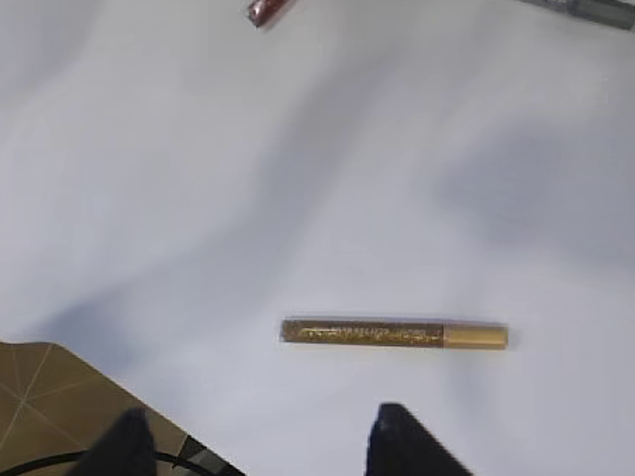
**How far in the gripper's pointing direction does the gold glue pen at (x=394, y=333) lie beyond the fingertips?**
24.5 cm

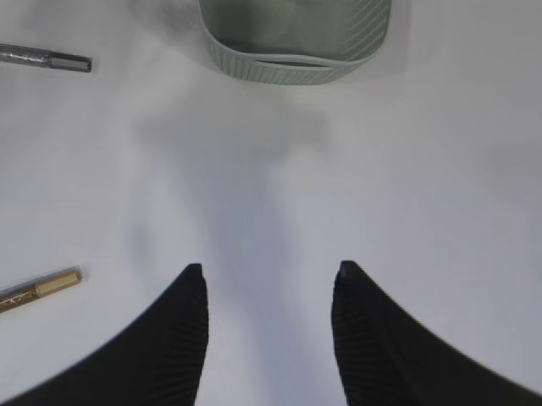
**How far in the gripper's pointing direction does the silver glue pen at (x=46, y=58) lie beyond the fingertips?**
28.1 cm

